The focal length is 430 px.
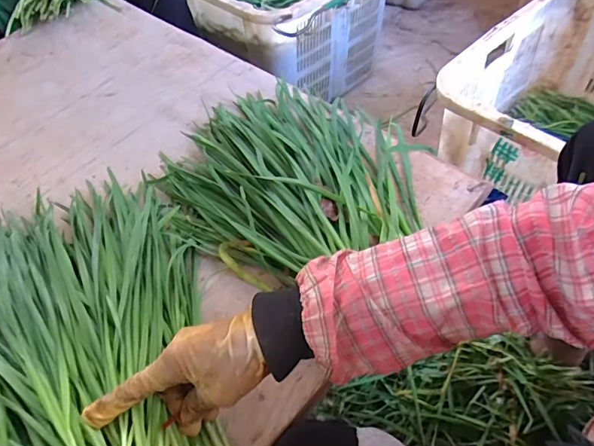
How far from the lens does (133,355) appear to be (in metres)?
0.377

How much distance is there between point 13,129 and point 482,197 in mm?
713

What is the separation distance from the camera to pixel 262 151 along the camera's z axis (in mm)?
562

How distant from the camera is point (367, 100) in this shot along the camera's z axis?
1239 mm

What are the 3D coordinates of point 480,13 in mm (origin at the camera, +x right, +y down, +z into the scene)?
(609, -695, 1441)

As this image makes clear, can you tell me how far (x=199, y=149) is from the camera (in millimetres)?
615

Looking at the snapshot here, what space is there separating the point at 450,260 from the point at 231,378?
0.181 m

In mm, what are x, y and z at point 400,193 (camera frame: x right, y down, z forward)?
(131, -38, 547)

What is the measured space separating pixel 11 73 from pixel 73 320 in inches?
23.71

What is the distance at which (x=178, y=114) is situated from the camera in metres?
0.686

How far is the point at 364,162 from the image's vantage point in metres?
0.568

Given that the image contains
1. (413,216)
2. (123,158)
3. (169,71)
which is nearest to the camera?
(413,216)

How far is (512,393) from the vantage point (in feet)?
2.010

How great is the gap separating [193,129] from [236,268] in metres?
0.262

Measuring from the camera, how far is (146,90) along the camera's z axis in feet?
2.384

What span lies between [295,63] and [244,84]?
0.376 m

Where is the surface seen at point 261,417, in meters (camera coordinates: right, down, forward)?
(-0.033, 0.182, 0.404)

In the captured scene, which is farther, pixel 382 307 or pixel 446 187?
pixel 446 187

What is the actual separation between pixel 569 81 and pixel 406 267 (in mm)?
883

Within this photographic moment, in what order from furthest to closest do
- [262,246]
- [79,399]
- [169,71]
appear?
[169,71] > [262,246] > [79,399]

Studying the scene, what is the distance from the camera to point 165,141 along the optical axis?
0.641 m

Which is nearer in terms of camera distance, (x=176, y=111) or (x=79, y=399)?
(x=79, y=399)

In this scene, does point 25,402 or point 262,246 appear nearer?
point 25,402
